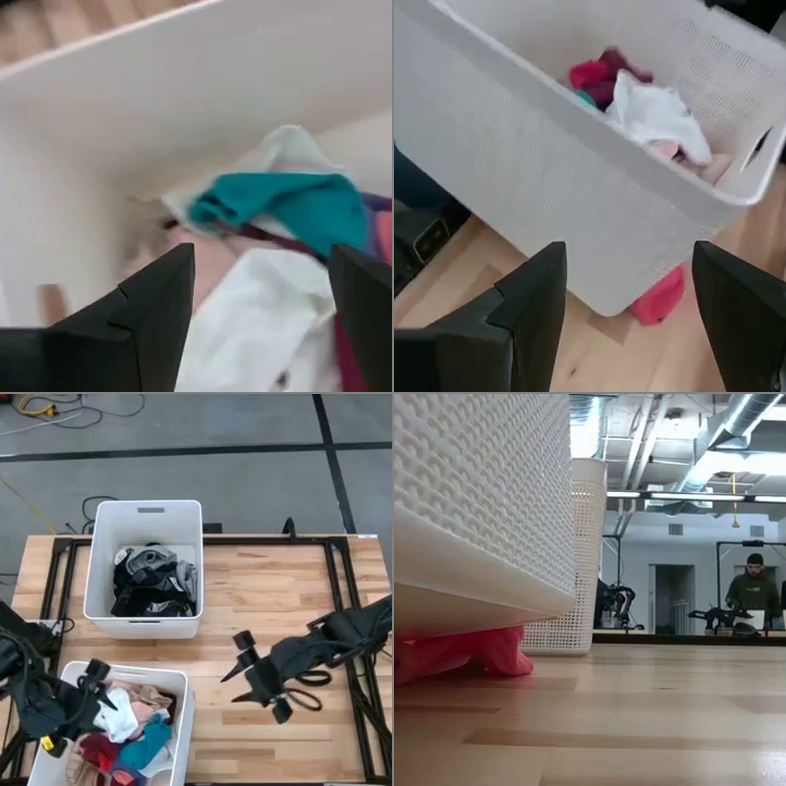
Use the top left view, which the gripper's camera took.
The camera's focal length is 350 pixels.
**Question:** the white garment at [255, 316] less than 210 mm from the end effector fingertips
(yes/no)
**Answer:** yes

